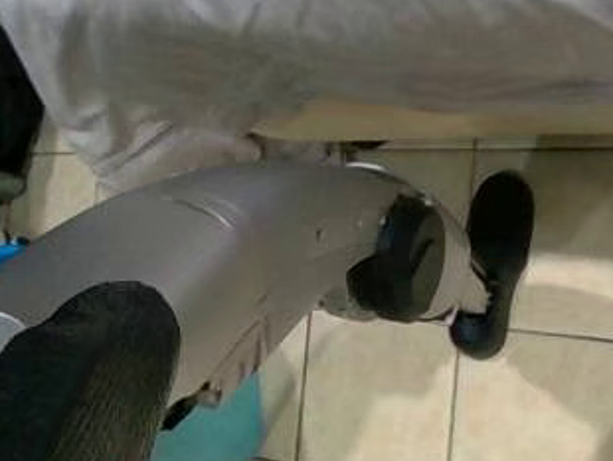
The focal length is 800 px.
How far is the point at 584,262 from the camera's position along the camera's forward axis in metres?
0.710

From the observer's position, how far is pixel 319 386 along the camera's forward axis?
2.841 ft

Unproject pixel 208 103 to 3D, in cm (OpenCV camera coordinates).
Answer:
(-6.5, -8.5, 55.2)

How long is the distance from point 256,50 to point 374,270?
14.2 centimetres

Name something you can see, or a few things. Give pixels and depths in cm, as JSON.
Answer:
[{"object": "floor tiles", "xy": [560, 402], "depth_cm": 71.4}]

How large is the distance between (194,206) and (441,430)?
1.750 feet

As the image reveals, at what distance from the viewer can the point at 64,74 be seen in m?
0.559

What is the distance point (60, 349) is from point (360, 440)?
0.785 meters

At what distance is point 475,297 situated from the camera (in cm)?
68.1

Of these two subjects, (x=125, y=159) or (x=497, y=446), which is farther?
(x=497, y=446)

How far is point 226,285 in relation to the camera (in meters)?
0.302

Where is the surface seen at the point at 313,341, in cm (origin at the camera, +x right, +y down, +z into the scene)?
(0.9, 12.2, 87.4)

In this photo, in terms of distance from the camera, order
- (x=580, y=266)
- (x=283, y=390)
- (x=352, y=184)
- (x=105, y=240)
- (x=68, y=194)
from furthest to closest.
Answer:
(x=68, y=194) > (x=283, y=390) > (x=580, y=266) > (x=352, y=184) > (x=105, y=240)

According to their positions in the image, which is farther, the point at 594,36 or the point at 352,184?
the point at 352,184

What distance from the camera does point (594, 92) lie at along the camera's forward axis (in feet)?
1.404

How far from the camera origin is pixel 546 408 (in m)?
0.721

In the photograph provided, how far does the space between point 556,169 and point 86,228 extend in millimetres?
533

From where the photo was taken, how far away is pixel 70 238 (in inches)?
11.57
